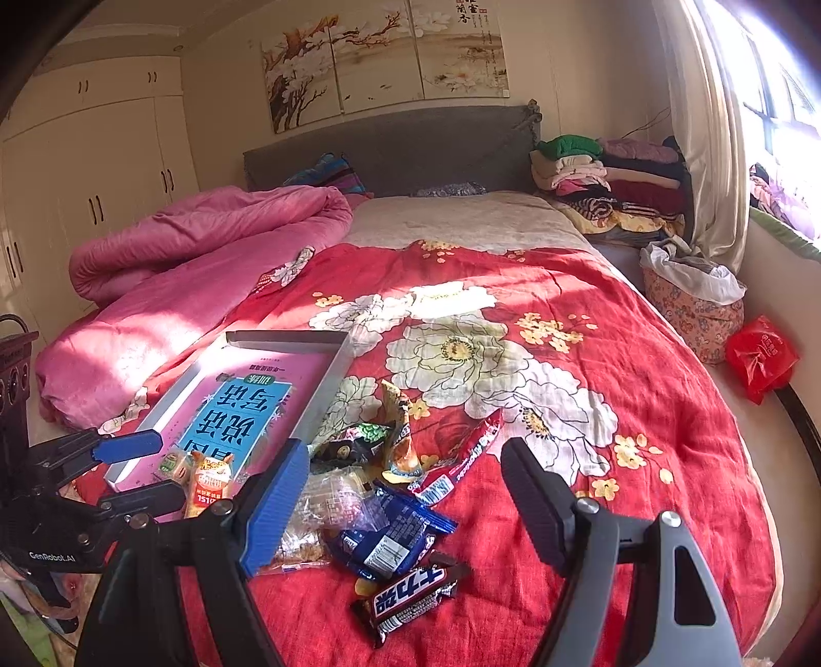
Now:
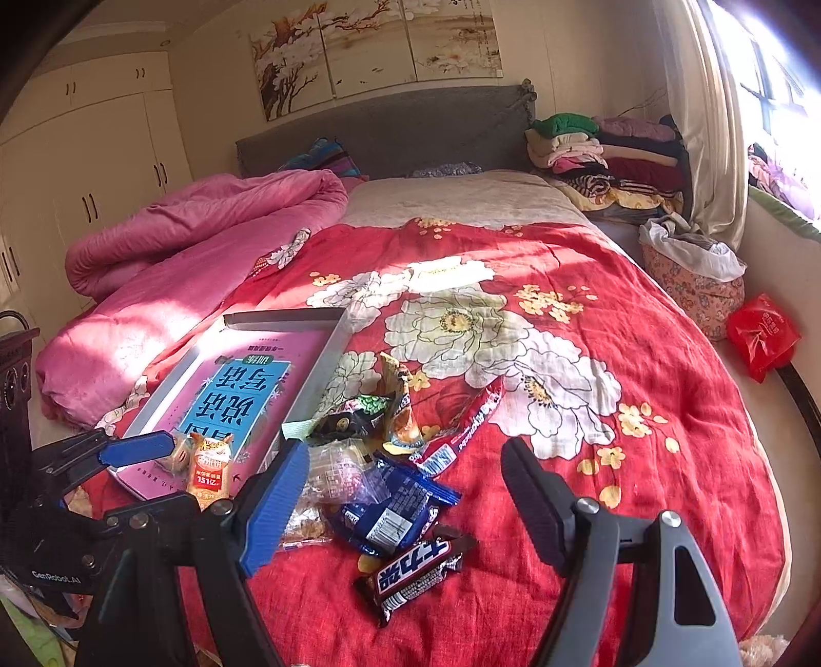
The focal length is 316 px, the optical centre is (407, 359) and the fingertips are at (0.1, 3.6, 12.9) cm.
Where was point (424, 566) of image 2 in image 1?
[420, 592]
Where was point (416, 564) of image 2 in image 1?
[412, 589]
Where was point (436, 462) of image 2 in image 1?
[434, 492]
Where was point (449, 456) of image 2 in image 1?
[447, 486]
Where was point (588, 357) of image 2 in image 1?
[586, 389]
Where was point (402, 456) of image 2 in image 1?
[401, 485]
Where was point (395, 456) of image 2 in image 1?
[394, 484]
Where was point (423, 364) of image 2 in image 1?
[423, 392]
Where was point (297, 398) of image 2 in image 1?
[299, 422]
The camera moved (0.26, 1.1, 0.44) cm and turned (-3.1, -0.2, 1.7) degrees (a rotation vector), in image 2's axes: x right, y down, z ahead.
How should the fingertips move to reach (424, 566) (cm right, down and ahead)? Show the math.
Match in image 1: (420, 592)
Lens distortion: too large to triangulate
Estimated depth ≈ 16.1 cm
Right of the camera ≈ 1.1 cm
Down from the camera ≈ 12.6 cm
Offset = (right, down, depth) - fingertips = (1.1, 12.6, 16.1) - (0.1, 3.6, 12.9) = (1.0, 9.0, 3.2) cm
Would closing now pinch that exact spot? no
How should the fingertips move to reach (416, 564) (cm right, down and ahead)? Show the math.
Match in image 1: (412, 589)
Lens distortion: too large to triangulate
Estimated depth ≈ 16.4 cm
Right of the camera ≈ 0.6 cm
Down from the camera ≈ 12.6 cm
Offset = (right, down, depth) - fingertips = (0.6, 12.6, 16.4) - (0.1, 3.6, 12.9) = (0.5, 9.0, 3.5) cm
Would closing now pinch that exact spot? no
